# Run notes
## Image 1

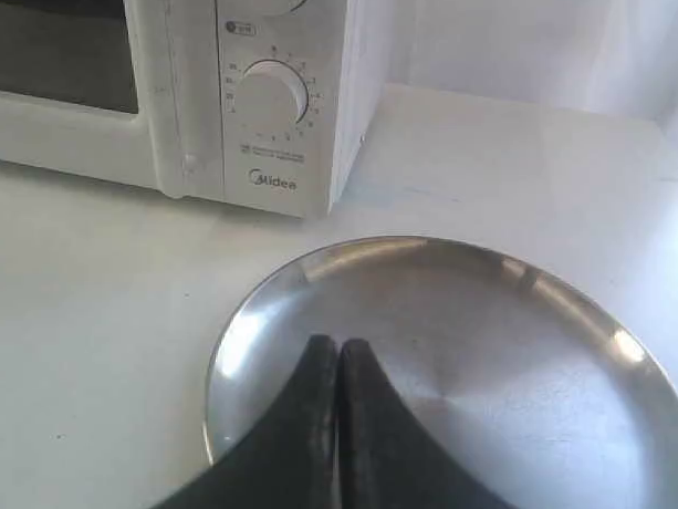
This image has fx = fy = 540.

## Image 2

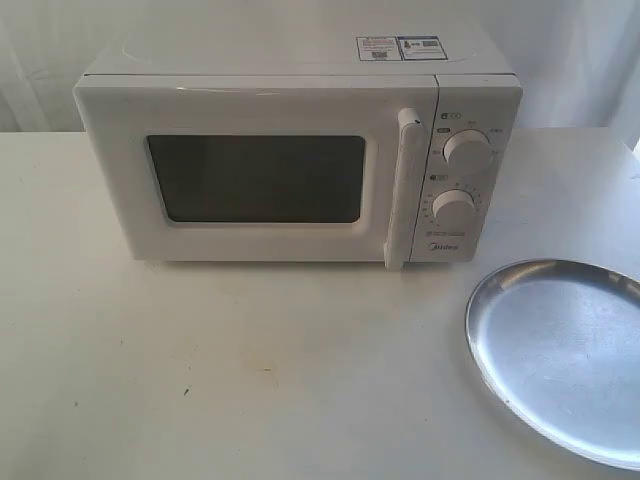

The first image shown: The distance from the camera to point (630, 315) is 38 cm.
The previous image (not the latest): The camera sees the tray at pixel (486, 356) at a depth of 34 cm.
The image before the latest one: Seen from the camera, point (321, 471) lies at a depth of 7 cm.
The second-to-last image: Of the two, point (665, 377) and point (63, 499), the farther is point (665, 377).
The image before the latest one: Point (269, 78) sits 34 cm from the camera.
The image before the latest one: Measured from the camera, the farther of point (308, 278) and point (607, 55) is point (607, 55).
